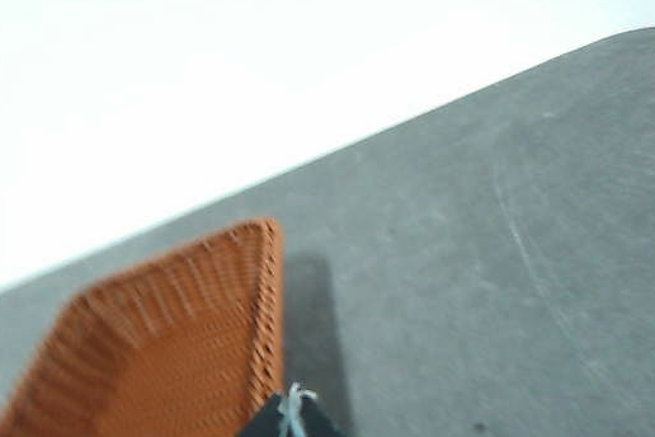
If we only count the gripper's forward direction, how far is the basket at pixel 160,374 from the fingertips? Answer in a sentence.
In the gripper's forward direction, the gap from the tips to the basket at pixel 160,374 measures 26.5 cm.
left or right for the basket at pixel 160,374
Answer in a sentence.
Relative to the end effector, the basket at pixel 160,374 falls on the left.
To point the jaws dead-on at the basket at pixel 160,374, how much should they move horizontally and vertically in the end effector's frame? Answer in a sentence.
To center the basket at pixel 160,374 on the tool axis, the gripper moves 10.1 cm to the left and 13.9 cm down.
